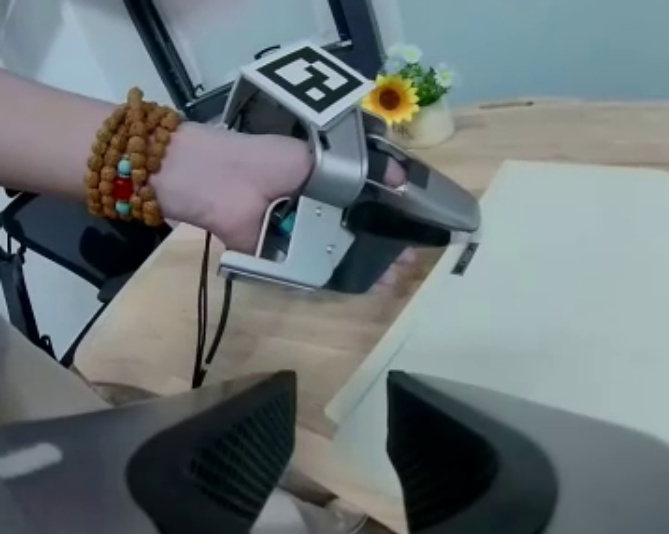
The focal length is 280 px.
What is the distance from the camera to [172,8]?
30.74 inches

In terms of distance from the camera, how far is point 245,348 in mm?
300

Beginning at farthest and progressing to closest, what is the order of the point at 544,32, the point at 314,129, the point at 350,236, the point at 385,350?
the point at 544,32
the point at 385,350
the point at 350,236
the point at 314,129

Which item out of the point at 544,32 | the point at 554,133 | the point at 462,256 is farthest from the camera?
the point at 544,32

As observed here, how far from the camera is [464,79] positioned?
75.5 centimetres

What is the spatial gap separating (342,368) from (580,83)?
3.572ft

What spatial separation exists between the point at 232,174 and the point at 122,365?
1.196ft

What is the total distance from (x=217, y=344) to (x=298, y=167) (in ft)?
0.829

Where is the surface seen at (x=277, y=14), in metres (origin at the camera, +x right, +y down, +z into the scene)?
(-0.207, -0.881, 0.750)

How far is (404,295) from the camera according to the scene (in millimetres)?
282

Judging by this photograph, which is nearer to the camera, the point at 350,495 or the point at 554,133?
the point at 350,495

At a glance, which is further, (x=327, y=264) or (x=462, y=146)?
(x=462, y=146)

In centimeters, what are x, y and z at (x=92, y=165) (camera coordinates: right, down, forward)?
(-13.8, -5.4, 12.4)

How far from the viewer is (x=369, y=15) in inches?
25.34

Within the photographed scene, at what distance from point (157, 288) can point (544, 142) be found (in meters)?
0.688

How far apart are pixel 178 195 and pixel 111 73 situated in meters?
1.231

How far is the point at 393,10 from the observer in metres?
0.658

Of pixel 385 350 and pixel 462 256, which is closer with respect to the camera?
pixel 385 350

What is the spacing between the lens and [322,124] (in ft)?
0.448

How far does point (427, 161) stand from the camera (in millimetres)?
438

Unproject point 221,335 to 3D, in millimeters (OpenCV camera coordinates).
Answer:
(-133, 82, 320)

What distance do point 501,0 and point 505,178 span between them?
79.1 cm

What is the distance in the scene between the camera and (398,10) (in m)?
0.654
